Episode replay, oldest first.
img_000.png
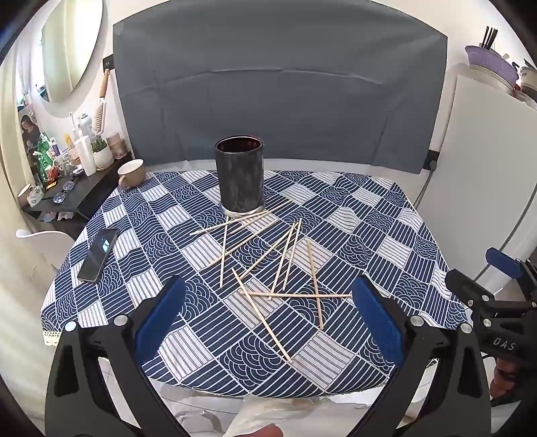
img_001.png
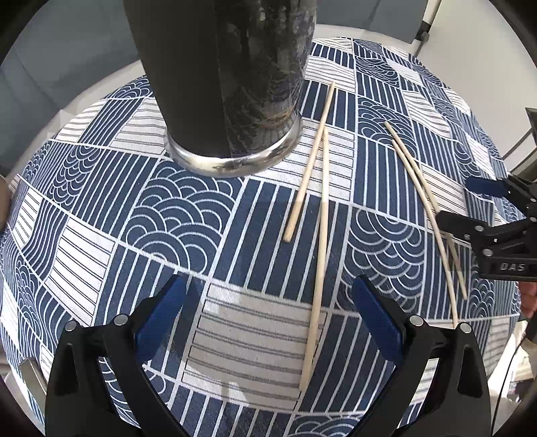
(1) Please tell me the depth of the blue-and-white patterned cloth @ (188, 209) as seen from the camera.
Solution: 13 centimeters
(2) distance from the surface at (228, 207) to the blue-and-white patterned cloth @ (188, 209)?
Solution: 3 centimeters
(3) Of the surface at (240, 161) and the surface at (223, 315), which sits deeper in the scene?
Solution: The surface at (240, 161)
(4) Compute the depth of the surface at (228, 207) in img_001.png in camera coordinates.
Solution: 13 centimeters
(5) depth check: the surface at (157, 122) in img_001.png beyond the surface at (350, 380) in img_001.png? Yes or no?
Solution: Yes
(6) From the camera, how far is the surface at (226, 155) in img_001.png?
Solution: 13 centimeters
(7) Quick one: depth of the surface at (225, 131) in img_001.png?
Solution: 11 centimeters
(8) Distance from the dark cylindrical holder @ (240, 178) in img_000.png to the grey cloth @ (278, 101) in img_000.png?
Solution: 32 centimeters
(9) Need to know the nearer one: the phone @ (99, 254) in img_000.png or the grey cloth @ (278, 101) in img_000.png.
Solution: The phone
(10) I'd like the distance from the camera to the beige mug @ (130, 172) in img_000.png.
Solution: 54 centimeters
